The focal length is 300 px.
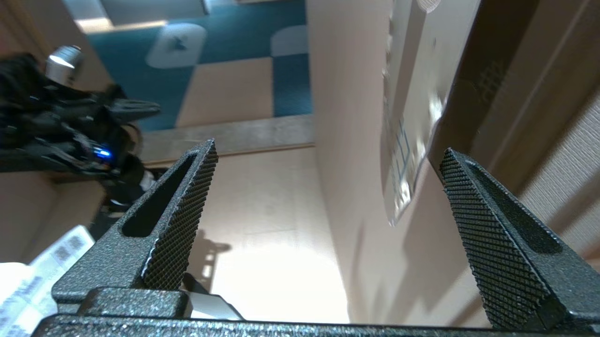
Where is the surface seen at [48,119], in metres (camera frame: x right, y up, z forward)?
(-0.405, 0.081, 0.478)

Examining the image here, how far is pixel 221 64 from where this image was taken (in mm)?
2233

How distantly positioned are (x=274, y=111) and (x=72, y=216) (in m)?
1.092

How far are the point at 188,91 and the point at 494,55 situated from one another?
2.130 m

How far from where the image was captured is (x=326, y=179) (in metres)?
1.071

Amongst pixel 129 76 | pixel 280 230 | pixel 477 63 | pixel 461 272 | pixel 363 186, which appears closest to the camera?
pixel 477 63

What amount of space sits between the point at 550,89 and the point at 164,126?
1916mm

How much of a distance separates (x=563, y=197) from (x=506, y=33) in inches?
2.93

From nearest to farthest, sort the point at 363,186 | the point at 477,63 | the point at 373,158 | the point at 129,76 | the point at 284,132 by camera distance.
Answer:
the point at 477,63, the point at 373,158, the point at 363,186, the point at 284,132, the point at 129,76

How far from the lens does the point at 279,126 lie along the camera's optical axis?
1.617m

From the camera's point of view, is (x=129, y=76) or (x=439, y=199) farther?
(x=129, y=76)

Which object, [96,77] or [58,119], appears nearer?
[58,119]

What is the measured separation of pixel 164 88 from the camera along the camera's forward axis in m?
2.103

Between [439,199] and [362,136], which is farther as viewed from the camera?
[362,136]

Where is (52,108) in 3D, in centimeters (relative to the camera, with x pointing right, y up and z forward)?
(-39.8, 9.8, 47.8)

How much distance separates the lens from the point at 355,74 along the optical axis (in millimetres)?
443

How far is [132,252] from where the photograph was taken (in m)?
0.070

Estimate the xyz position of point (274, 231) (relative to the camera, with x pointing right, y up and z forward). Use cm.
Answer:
(-10.4, -24.4, 118.5)

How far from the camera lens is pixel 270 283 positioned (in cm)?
104.8

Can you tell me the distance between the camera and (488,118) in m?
0.143

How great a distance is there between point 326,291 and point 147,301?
1.014 metres

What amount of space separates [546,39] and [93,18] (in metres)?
3.788

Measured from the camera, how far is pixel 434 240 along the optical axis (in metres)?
0.261
